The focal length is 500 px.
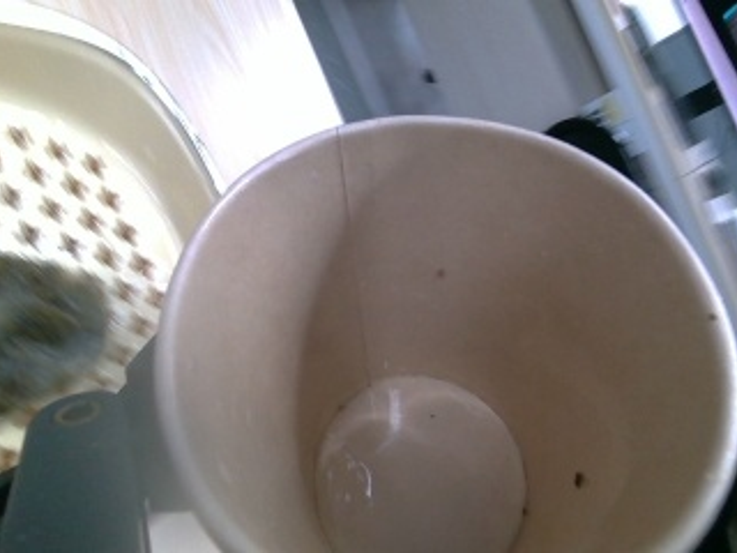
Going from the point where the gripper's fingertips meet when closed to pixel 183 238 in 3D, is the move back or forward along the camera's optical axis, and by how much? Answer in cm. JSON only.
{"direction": "forward", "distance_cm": 6.7}

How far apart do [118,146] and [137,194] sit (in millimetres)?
17

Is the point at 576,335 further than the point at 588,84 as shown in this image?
No

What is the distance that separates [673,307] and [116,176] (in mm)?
170

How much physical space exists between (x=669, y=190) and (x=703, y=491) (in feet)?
4.69

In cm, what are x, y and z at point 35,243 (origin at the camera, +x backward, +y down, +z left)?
(-14.9, -1.0, 10.0)

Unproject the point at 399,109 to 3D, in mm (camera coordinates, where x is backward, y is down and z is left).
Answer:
(-1872, -626, -117)

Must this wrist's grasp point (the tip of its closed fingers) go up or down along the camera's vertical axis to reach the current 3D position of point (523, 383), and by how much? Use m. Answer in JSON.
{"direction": "down", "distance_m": 0.018}

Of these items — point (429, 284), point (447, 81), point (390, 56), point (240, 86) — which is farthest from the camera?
point (390, 56)

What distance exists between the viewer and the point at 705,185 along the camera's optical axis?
141.6cm

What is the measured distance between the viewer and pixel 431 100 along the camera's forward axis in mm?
2069

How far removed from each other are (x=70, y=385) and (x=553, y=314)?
132 mm

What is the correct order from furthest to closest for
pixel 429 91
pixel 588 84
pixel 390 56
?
pixel 429 91, pixel 390 56, pixel 588 84

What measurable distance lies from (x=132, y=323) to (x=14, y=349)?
0.03 m

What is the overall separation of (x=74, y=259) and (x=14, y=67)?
0.06 m

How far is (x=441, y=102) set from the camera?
6.925 feet

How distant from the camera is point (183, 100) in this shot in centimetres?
33.6

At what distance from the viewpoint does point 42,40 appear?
0.15 m

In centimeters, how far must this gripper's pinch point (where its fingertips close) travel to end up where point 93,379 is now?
9.9

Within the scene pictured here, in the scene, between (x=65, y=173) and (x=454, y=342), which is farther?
(x=65, y=173)

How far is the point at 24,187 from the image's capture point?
0.497 ft

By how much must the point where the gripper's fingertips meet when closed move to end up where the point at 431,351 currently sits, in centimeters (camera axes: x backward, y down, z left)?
(-2.9, 1.3, -1.0)

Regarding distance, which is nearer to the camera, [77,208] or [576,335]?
[576,335]

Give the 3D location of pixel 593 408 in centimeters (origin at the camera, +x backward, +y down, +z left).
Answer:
(-9.8, 2.6, -4.4)

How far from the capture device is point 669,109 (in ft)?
4.59

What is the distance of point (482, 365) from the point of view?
136 mm

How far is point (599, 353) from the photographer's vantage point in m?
0.10
